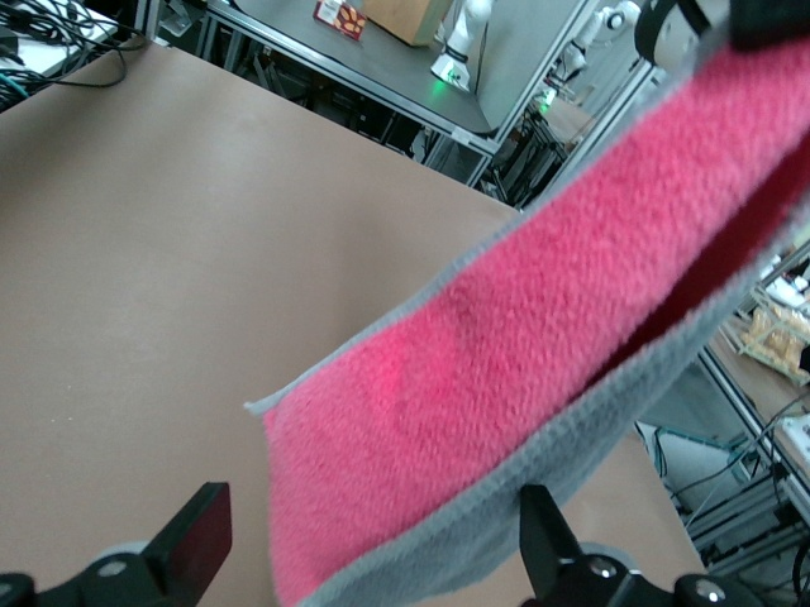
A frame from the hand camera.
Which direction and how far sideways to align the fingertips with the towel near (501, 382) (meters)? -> Right: 0.035 m
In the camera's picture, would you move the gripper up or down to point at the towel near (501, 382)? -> Up
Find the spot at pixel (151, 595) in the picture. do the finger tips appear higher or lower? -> Higher
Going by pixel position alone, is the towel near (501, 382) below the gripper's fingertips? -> No
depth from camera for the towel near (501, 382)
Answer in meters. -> 0.131 m
